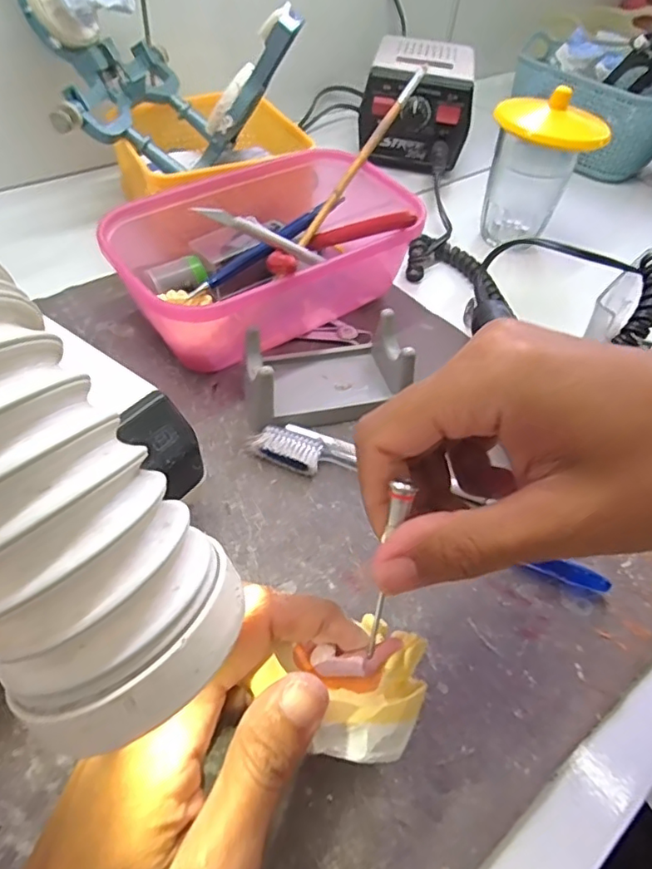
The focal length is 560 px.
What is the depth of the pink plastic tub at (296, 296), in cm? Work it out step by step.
Endpoints: (135, 303), (406, 188)
True size ≈ 19.9 cm
Apparent size = √((406 − 135)² + (303 − 188)²) = 294 px
Distance = focal length × true size / apparent size = 560 × 19.9 / 294 = 37.9 cm
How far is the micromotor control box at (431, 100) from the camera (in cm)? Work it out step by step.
Endpoints: (417, 39), (417, 172)
True size ≈ 13.1 cm
Apparent size = 172 − 39 = 133 px
Distance = focal length × true size / apparent size = 560 × 13.1 / 133 = 55.2 cm
